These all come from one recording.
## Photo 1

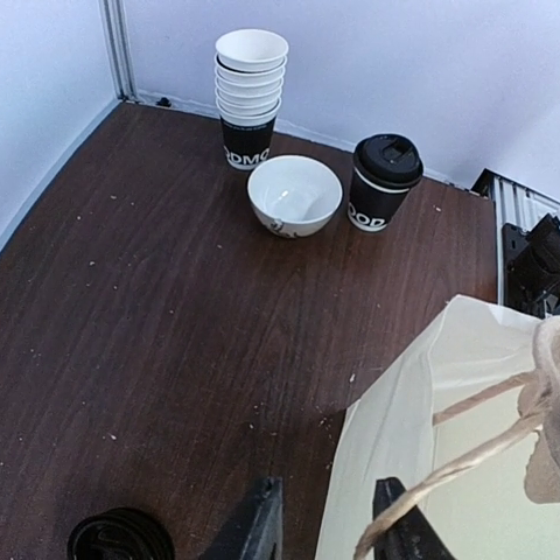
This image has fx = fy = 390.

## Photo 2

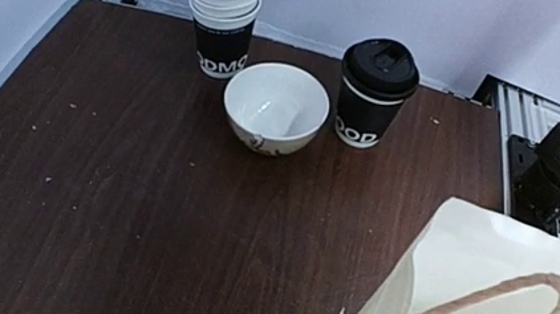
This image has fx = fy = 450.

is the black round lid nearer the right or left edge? right
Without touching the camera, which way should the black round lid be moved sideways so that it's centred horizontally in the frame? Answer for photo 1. left
